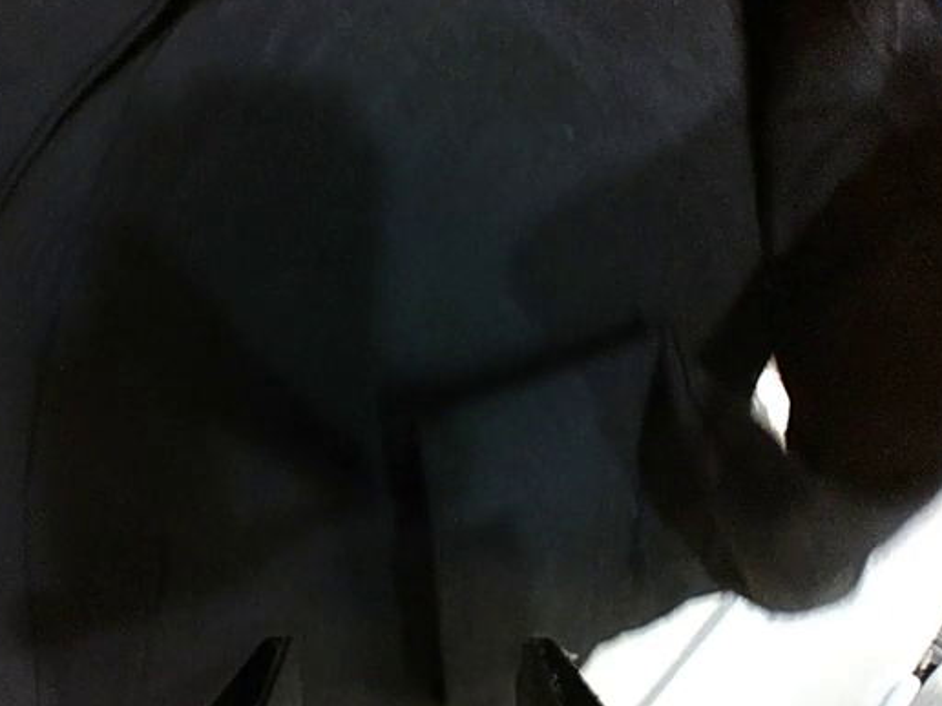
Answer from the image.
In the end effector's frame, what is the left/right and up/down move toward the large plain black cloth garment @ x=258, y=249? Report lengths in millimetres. Left 24 millimetres, then up 60 millimetres.
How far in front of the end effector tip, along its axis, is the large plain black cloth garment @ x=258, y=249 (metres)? 0.034 metres.
